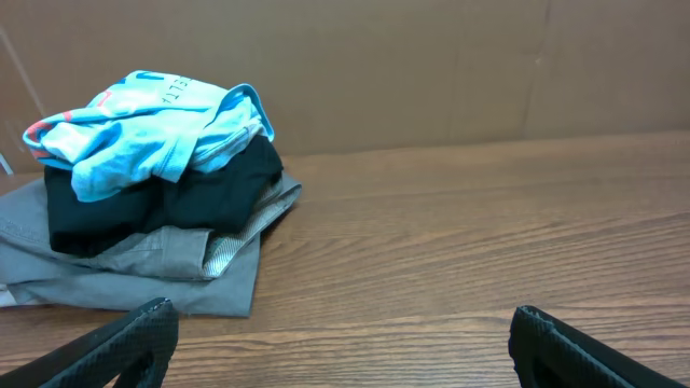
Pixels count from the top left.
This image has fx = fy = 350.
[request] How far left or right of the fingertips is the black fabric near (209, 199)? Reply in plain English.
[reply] 126 millimetres to the left, more or less.
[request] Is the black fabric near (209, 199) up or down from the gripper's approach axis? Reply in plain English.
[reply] The gripper should go down.
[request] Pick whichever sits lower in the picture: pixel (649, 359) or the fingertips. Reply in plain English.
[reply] In the picture, pixel (649, 359) appears lower than the fingertips.
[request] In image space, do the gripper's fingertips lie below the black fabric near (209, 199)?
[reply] Yes.
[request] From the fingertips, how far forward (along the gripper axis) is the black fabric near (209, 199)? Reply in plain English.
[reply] 215 millimetres.
